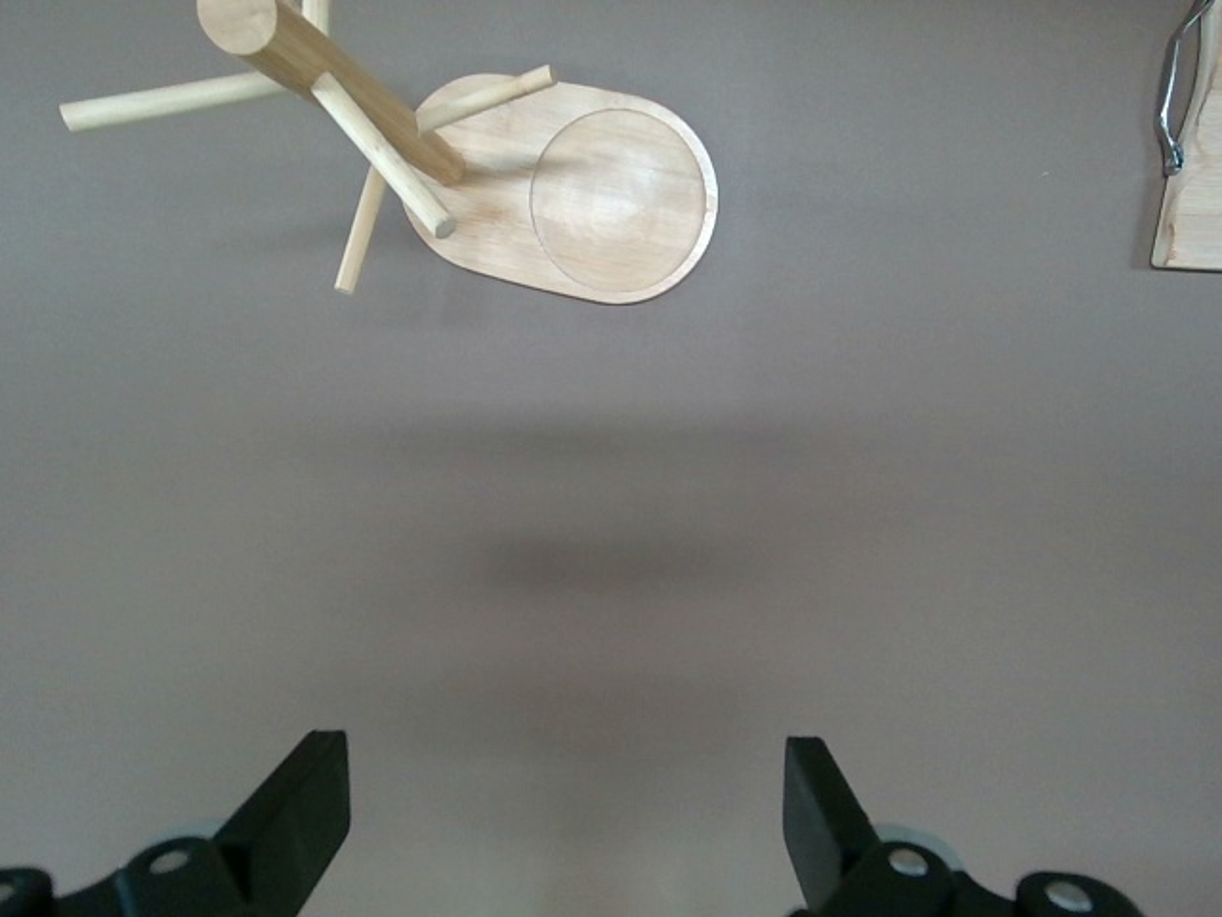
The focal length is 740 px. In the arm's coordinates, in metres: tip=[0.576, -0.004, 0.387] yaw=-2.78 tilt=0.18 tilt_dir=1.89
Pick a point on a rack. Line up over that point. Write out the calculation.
Rack: at (613, 182)
Spot straight below the gripper: (606, 412)
Gap right in the picture ≈ 0.009 m
Gap up in the picture ≈ 0.158 m
Picture right, in the arm's axes = (cos(yaw), sin(yaw)) = (cos(-2.78), sin(-2.78)) = (-0.935, -0.354)
Picture up, in the arm's axes = (-sin(yaw), cos(yaw)) = (0.354, -0.935)
Move = gap right × picture right + gap up × picture up = 0.009 × (-0.935, -0.354) + 0.158 × (0.354, -0.935) = (0.048, -0.151) m
New position = tip + move = (0.576, -0.004) + (0.048, -0.151) = (0.624, -0.155) m
Distance to move = √(0.048² + (-0.151)²) = 0.158 m
Already lined up (within 0.02 m)? 0.158 ≥ 0.02, so no
